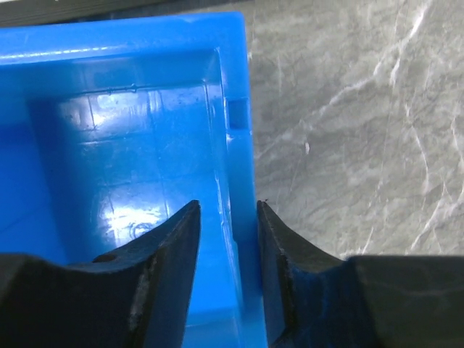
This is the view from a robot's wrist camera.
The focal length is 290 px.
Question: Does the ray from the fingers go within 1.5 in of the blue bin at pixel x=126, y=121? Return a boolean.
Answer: false

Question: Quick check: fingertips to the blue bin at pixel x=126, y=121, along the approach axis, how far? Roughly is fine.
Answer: About 8 cm, forward only.

